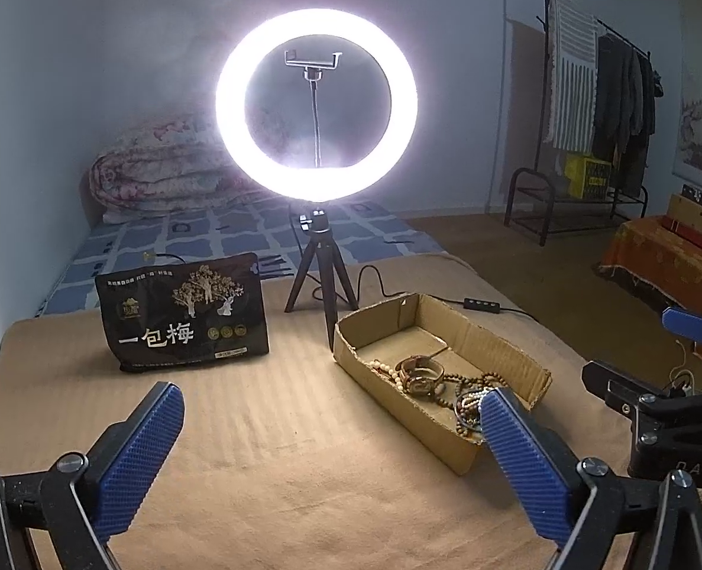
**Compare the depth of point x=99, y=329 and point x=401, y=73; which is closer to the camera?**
That would be point x=401, y=73.

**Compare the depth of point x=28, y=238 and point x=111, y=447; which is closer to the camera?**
That would be point x=111, y=447.

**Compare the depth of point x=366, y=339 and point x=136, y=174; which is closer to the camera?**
That would be point x=366, y=339.

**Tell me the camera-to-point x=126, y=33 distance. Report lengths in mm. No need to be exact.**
Roughly 1065 mm from the viewpoint.

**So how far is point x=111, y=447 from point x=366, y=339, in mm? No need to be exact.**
About 485 mm, straight-line.

